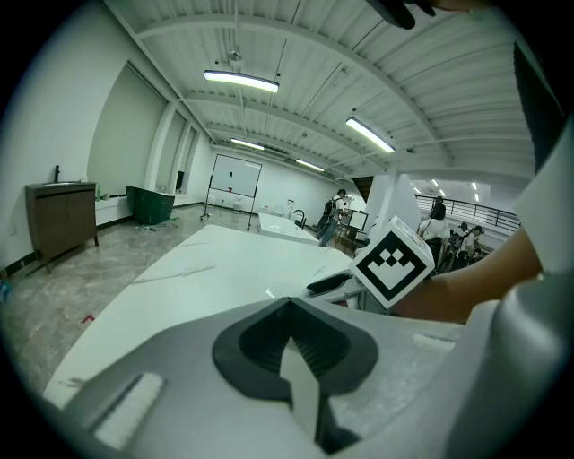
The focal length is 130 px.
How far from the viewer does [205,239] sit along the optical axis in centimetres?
45.1

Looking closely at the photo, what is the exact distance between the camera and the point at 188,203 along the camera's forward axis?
163.73 inches

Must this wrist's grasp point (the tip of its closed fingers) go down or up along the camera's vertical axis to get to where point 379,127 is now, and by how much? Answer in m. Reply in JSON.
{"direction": "up", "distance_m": 2.080}

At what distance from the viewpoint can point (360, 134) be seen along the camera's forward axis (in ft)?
8.25

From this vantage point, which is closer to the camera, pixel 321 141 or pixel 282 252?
pixel 282 252

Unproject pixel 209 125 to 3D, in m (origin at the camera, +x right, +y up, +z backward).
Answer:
(-2.596, 3.455, -3.458)

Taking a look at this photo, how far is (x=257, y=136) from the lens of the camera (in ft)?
12.88

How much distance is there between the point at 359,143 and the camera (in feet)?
9.54

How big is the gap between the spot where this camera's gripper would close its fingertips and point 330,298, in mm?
74

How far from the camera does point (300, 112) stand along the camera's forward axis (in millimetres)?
2391

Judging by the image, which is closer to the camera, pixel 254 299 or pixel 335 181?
pixel 254 299

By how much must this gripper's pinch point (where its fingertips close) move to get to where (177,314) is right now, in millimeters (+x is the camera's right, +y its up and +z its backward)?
(-185, -82, -49)

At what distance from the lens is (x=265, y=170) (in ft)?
15.79

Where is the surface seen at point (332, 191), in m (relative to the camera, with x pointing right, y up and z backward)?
(1.760, 1.532, -5.113)

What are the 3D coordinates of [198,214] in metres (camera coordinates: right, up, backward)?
(-2.573, 0.441, -3.489)

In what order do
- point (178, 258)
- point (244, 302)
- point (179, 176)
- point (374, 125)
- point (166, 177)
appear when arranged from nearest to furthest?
point (244, 302) → point (178, 258) → point (374, 125) → point (166, 177) → point (179, 176)

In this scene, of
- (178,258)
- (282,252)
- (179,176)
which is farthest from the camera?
(179,176)

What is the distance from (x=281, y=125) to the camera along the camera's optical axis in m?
3.10

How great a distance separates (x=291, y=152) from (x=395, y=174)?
357.2 cm

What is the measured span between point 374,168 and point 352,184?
1.27 metres

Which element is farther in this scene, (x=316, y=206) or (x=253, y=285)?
(x=316, y=206)

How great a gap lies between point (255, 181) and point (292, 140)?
6.402 feet

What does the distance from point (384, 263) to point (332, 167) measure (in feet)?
17.28

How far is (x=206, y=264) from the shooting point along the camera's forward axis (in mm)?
316

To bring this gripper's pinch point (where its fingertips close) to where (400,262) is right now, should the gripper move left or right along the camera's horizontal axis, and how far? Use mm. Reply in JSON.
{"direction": "right", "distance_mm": 103}

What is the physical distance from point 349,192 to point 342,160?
1.35 metres

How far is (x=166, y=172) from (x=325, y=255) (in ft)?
14.09
